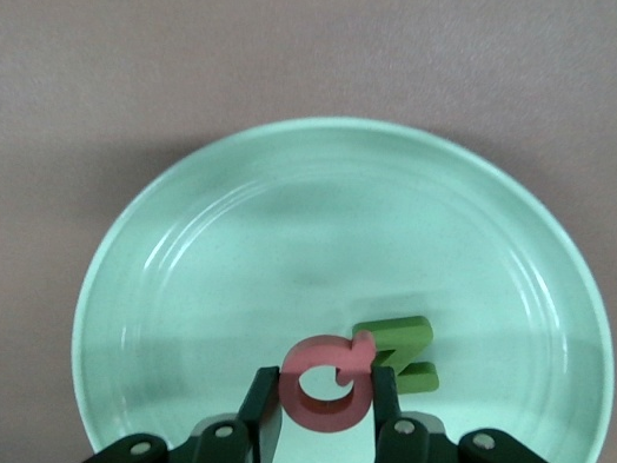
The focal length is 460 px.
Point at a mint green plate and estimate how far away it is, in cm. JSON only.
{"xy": [296, 230], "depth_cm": 17.4}
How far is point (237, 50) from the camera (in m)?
0.17
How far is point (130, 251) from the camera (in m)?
0.16
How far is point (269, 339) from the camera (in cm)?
18.6
